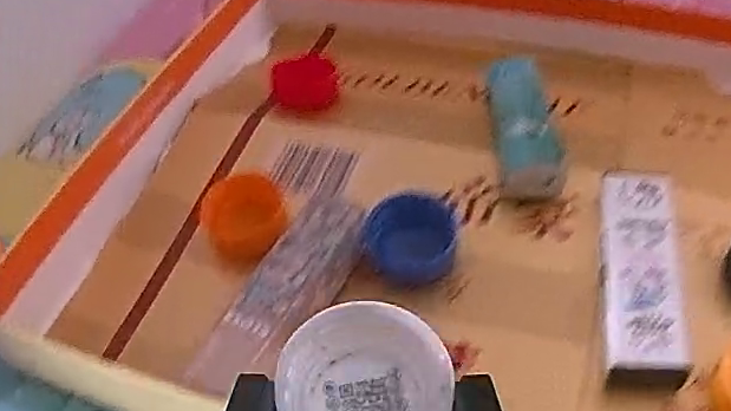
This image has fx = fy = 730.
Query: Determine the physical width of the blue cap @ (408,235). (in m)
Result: Close to 0.032 m.
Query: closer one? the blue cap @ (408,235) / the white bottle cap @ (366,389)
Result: That would be the white bottle cap.
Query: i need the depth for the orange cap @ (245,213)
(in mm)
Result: The depth is 256 mm.
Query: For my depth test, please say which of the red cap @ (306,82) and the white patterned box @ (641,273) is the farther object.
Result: The red cap, it's more distant.
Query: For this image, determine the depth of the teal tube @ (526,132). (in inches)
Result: The depth is 10.3 in.
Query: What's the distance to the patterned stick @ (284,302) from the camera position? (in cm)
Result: 21.2 cm or so.
